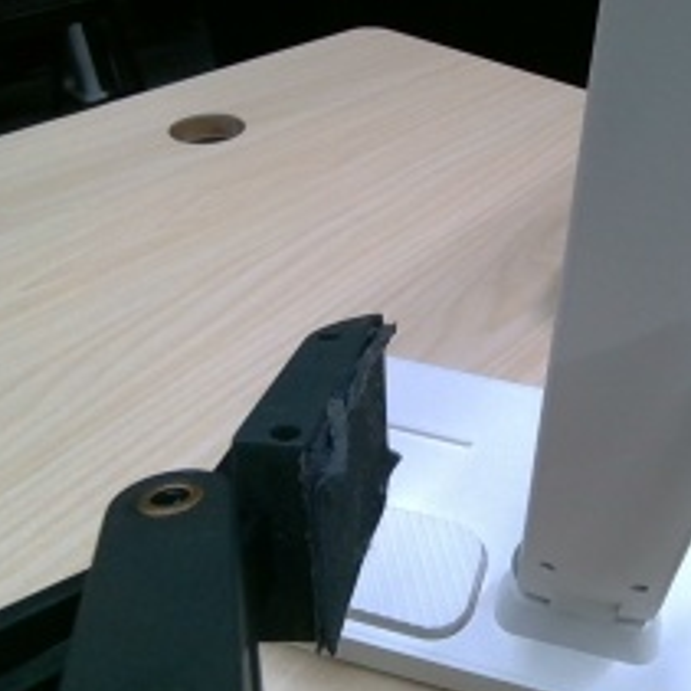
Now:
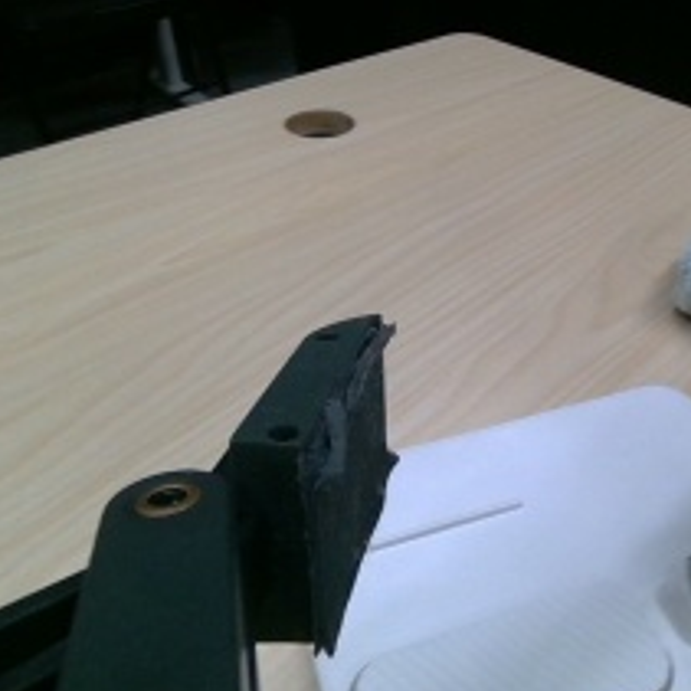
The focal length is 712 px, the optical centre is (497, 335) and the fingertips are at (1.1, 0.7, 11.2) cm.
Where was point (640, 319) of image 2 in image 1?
[536, 316]
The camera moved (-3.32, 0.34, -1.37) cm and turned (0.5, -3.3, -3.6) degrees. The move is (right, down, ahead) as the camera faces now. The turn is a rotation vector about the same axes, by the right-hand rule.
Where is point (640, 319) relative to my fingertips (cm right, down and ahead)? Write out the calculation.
In image 1: (536, 316)
Lens distortion: small
With the camera's turn undone = (536, 316) rotated by (-0.5, 3.3, 3.6) degrees = (578, 326)
Disparity in x = 578 - 640 = -62 px
Pixels from centre = 578 - 497 = 81 px
Depth = (focal length * move right - pixels from centre * move ahead) / disparity = (712 * (-3.32) - 81 * (-1.37)) / (-62) = (-2363.84 - (-110.97)) / (-62) = -2252.87 / (-62) = 36.3 cm
Right of the camera = (x - centre x) * depth / focal length = (640 - 497) * 36.3 / 712 = 7.3 cm
Down from the camera = (y - centre y) * depth / focal length = (319 - 335) * 36.3 / 712 = -0.8 cm
From the fingertips = (right, down, depth) - fingertips = (7.3, -0.8, 36.3) - (1.1, 0.7, 11.2) = (6.2, -1.5, 25.1) cm
Between the fingers? no
